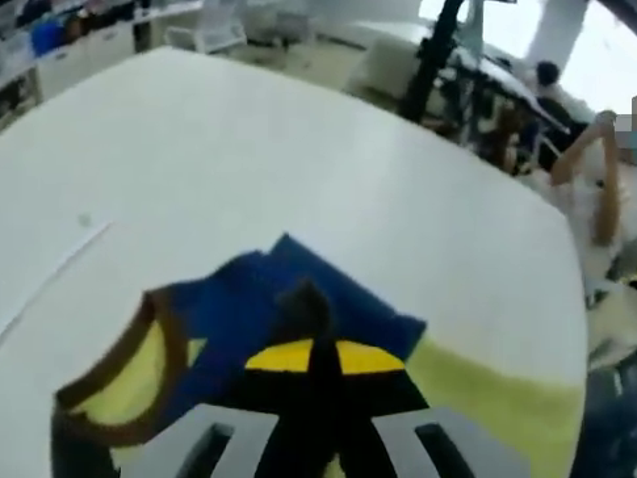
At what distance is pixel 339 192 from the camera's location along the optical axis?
0.313 m

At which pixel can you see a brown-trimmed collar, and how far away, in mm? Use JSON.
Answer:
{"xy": [133, 376], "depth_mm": 152}

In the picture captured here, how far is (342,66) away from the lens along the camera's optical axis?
115.07 inches

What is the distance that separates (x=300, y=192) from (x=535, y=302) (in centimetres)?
31.2

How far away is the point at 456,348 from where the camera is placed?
0.212 meters

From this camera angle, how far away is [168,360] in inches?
6.55

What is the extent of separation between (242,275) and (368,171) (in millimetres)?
217

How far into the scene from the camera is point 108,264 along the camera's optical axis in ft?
0.672

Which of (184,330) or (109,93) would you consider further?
(109,93)

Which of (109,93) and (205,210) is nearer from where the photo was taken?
(205,210)

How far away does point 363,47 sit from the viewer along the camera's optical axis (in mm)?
3688

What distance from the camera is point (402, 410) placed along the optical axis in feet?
0.215

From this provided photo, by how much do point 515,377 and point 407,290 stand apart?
14.7 centimetres

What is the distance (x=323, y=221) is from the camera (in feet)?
0.922

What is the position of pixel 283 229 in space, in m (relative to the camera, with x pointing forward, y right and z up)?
(0.267, -0.034, 0.009)

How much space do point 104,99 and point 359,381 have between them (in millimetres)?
644

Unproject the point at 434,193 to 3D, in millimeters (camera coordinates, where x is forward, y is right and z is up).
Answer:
(342, 152, 59)

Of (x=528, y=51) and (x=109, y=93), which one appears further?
(x=528, y=51)
